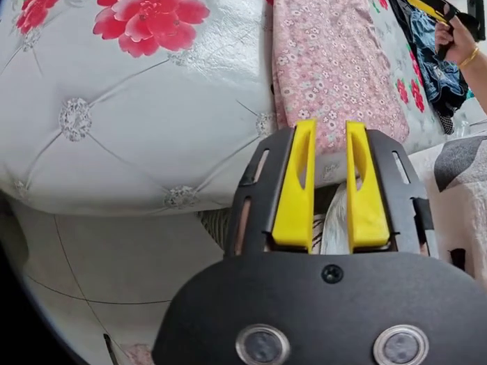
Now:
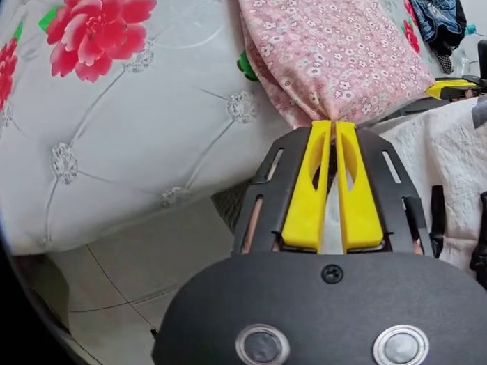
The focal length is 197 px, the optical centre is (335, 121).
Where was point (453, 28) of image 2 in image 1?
[456, 90]
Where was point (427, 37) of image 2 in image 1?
[431, 97]
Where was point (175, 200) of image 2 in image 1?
[181, 201]
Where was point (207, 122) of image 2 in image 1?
[234, 132]
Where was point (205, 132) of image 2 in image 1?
[230, 140]
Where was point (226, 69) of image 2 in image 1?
[259, 88]
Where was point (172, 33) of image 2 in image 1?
[218, 43]
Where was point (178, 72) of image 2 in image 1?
[217, 78]
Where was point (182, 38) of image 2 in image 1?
[226, 50]
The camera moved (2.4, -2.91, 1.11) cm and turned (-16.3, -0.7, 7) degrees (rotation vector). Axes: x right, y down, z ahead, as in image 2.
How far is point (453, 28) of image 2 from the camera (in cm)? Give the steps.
Same point in image 1: (456, 90)
Lens distortion: too large to triangulate
Depth ≈ 74.9 cm
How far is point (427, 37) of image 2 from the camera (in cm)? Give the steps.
Same point in image 1: (431, 97)
Lens distortion: too large to triangulate
Depth ≈ 73.6 cm
